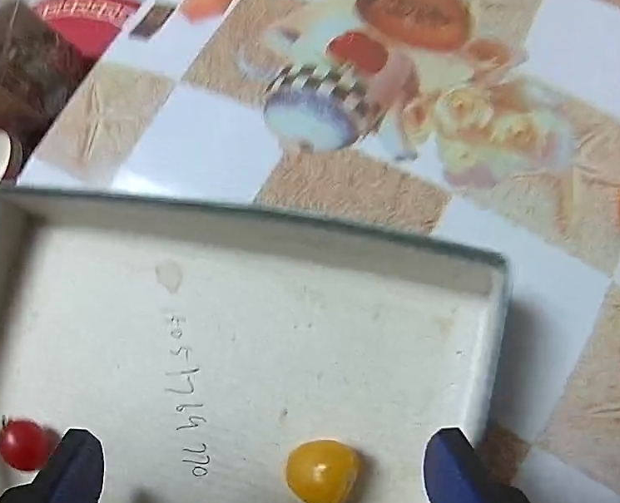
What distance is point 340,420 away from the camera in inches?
6.36

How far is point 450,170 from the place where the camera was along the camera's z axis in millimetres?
184

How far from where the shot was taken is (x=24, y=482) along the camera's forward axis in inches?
6.93

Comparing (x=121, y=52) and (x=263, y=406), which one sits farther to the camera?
(x=121, y=52)

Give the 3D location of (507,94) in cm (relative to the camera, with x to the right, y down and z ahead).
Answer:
(7.9, -6.4, 18.8)

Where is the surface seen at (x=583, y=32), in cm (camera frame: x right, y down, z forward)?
(12.1, -9.8, 18.8)

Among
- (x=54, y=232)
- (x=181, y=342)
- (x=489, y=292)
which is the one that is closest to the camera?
(x=489, y=292)

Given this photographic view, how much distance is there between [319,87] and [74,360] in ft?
0.496

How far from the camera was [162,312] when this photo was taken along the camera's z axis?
187 millimetres

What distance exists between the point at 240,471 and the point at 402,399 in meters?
0.060

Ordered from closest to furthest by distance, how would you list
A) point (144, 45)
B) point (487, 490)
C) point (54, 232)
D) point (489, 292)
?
point (487, 490), point (489, 292), point (54, 232), point (144, 45)

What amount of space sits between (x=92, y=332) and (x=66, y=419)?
0.038m

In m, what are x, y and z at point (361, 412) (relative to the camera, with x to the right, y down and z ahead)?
(0.017, 0.052, 0.161)

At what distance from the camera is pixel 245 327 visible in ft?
0.585

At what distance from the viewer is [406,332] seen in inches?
6.58

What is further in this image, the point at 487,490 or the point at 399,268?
the point at 399,268

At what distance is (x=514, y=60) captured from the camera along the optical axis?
191 millimetres

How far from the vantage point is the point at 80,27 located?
552mm

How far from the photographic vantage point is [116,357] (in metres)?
0.185

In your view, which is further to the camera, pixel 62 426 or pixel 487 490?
pixel 62 426

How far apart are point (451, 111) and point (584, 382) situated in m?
0.111

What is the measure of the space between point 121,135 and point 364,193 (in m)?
0.118

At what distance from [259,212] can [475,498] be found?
0.104 m
